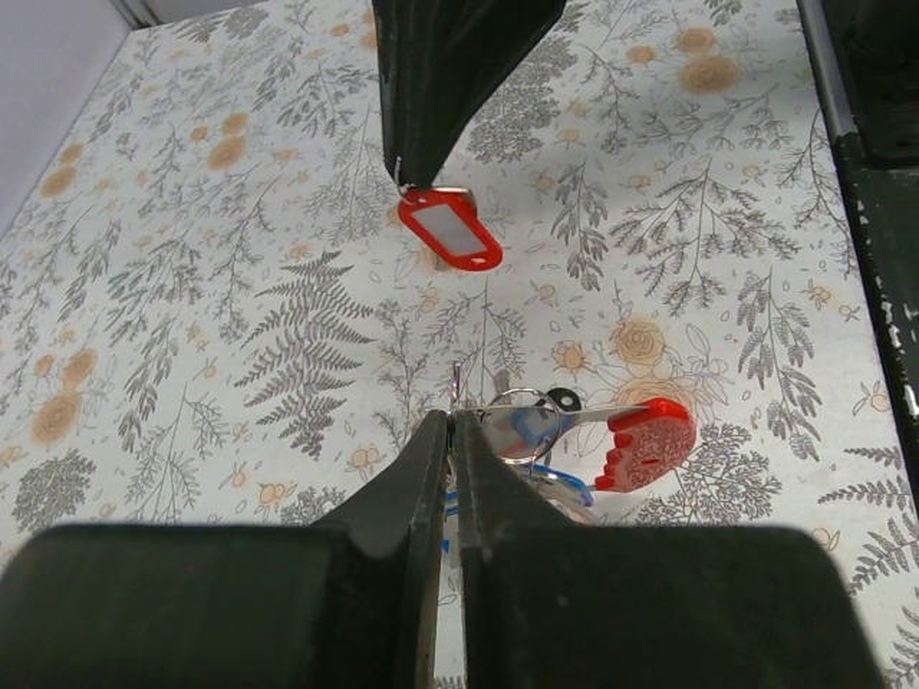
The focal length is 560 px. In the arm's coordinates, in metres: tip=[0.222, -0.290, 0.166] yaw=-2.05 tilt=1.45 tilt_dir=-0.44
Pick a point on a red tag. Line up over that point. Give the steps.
Red tag: at (441, 216)
Spot straight below the gripper: (537, 549)
Error right in the image ≈ 0.001 m
Error up in the image ≈ 0.060 m
Image right, in the arm's axes = (cos(yaw), sin(yaw)) = (cos(-2.05), sin(-2.05)) = (-0.461, -0.887)
Image up, in the arm's axes = (-sin(yaw), cos(yaw)) = (0.887, -0.461)
Move = error right × image right + error up × image up = 0.001 × (-0.461, -0.887) + 0.060 × (0.887, -0.461) = (0.053, -0.029) m
Goal = tip + move = (0.222, -0.290) + (0.053, -0.029) = (0.275, -0.319) m
Distance to move = √(0.053² + (-0.029)²) = 0.060 m
Lined up before the move (within 0.02 m)? 0.060 ≥ 0.02, so no
